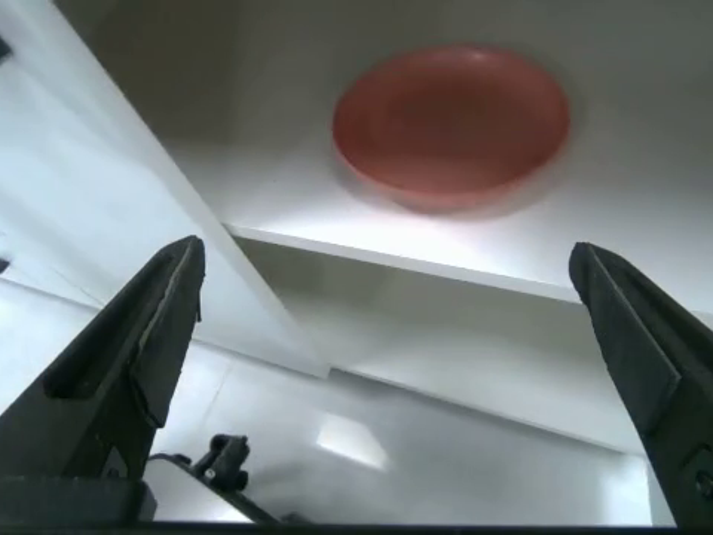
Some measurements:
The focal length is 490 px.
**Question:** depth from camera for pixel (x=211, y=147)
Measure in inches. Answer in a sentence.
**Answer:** Seen from the camera, pixel (x=211, y=147) lies at a depth of 18.2 inches.

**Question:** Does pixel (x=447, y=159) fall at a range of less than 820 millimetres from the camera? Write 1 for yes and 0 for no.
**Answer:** 1

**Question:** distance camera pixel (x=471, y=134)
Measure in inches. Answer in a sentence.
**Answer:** Relative to the camera, pixel (x=471, y=134) sits at a depth of 14.8 inches.

